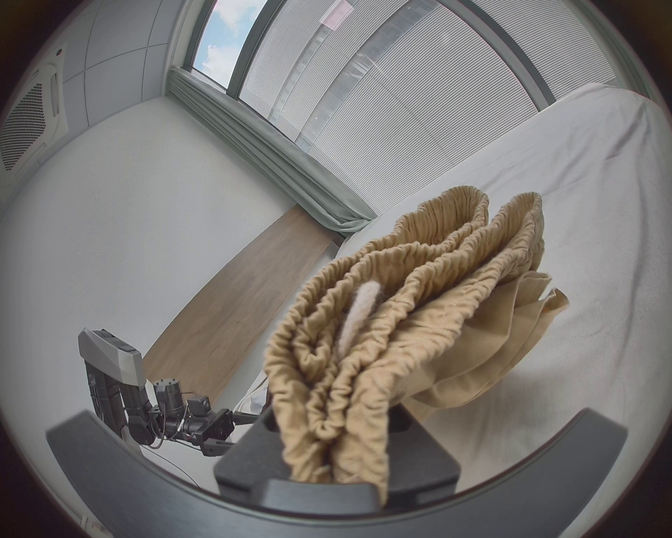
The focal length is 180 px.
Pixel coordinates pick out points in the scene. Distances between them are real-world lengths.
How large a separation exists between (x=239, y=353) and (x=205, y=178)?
118.0 cm

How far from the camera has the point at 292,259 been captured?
1.154m

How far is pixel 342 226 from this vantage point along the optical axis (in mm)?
1297

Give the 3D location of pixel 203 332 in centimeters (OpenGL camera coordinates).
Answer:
(-64.1, -30.8, -73.4)

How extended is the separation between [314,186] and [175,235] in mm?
941

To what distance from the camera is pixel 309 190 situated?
121.6 cm

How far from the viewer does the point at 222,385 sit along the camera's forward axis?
68.3cm

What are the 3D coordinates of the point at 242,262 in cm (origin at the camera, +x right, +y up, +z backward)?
(-53.4, 4.1, -97.5)

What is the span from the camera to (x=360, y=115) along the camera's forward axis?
898 mm

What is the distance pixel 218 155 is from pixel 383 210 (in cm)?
136.5

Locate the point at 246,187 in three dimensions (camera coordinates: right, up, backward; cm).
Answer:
(-65.7, 59.9, -119.1)

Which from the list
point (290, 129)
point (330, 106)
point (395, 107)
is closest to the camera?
point (395, 107)

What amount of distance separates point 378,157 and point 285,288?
1.013 m

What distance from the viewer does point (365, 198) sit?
127.7 centimetres

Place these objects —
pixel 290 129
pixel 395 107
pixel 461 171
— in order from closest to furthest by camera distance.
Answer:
pixel 461 171
pixel 395 107
pixel 290 129

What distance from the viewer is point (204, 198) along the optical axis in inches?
39.10

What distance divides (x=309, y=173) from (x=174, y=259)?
992mm

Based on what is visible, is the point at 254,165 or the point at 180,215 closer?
the point at 180,215

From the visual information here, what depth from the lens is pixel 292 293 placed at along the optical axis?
41.35 inches

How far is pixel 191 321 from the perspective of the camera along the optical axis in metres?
0.724

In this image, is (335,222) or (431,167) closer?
(431,167)

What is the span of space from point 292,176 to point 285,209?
0.833ft

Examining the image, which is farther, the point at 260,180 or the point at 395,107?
the point at 260,180
